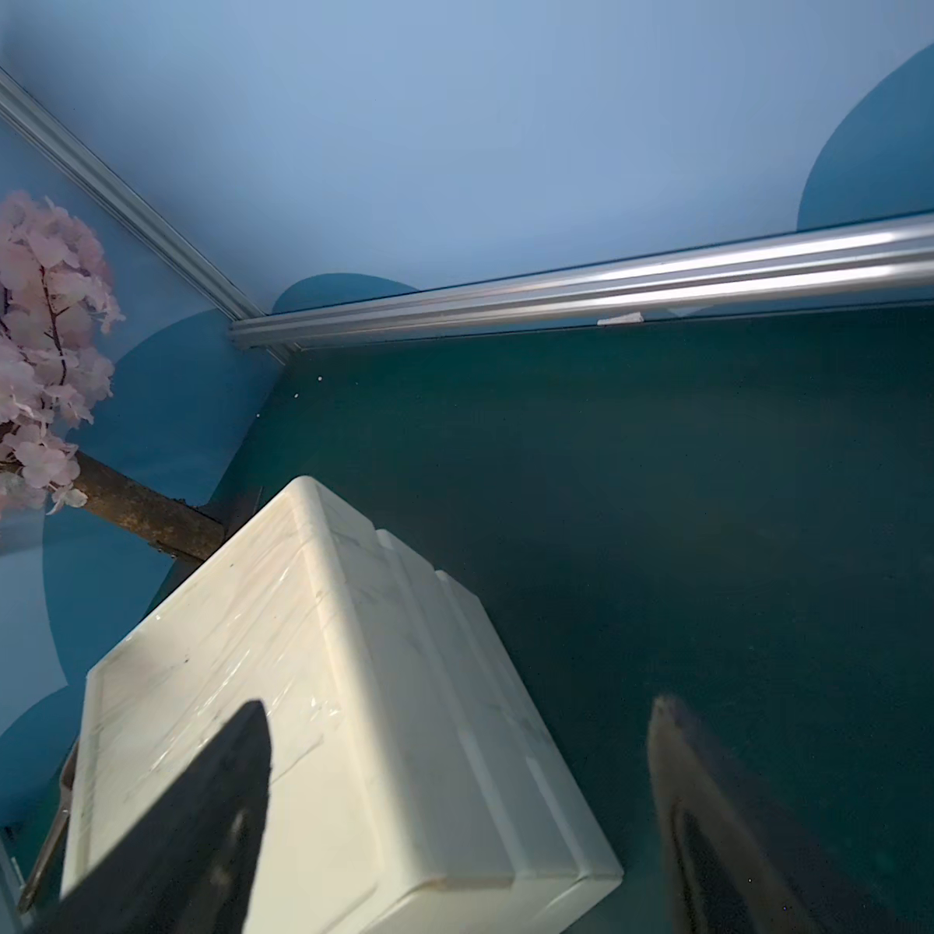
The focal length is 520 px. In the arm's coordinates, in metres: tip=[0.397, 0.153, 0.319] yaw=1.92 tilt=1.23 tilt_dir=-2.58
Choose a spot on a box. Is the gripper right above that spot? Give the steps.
Box: pixel (345, 726)
Where the gripper would land: (726, 867)
Offset right in the picture ≈ -0.104 m
Offset up in the picture ≈ 0.035 m
Picture right, in the arm's axes = (cos(yaw), sin(yaw)) = (cos(1.92), sin(1.92)) = (-0.342, 0.940)
Picture up, in the arm's axes = (-sin(yaw), cos(yaw)) = (-0.940, -0.342)
Move = offset right * picture right + offset up * picture up = -0.104 * (-0.342, 0.940) + 0.035 * (-0.940, -0.342) = (0.003, -0.110) m
Goal = tip + move = (0.397, 0.153) + (0.003, -0.110) = (0.400, 0.043) m
Distance to move = sqrt(0.003^2 + (-0.110)^2) = 0.110 m
Lined up (within 0.02 m)? 0.110 >= 0.02, so no
